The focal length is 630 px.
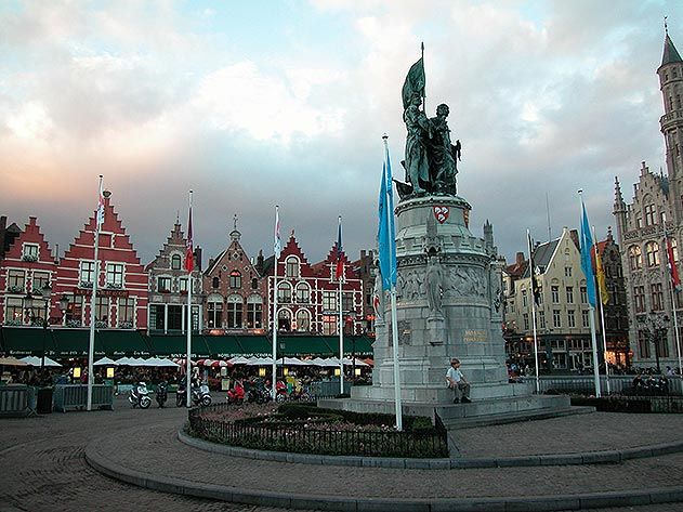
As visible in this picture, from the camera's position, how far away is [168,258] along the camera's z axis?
2350 inches

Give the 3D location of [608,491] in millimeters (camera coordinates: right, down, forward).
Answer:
(4394, 3878, 10367)

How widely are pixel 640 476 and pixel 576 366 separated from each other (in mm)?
70804

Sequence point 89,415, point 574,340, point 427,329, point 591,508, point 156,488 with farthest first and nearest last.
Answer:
point 574,340 → point 89,415 → point 427,329 → point 156,488 → point 591,508

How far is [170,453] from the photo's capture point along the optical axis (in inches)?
619

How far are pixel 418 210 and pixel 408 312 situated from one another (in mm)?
4385

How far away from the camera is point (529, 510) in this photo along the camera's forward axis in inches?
391

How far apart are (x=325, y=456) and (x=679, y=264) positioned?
61549 mm

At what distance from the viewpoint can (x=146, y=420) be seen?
2616cm

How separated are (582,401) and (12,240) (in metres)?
54.9

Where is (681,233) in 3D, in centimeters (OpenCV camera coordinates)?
(3462, -232, 6425)

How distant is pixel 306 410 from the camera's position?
2175 centimetres

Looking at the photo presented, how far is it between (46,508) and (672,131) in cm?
7101

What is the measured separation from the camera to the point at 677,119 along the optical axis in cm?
6606

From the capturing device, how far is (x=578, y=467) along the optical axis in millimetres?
12695

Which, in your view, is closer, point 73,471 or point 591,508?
point 591,508

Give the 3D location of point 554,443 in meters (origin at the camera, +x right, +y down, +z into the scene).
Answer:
(5.11, 4.49, 15.12)

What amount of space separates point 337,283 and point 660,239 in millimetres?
34844

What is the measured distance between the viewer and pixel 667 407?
22.8m

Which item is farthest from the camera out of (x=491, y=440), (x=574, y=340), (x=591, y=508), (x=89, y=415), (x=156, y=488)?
(x=574, y=340)

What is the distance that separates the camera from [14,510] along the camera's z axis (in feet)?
34.0

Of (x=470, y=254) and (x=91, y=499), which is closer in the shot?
(x=91, y=499)

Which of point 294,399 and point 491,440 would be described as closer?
point 491,440
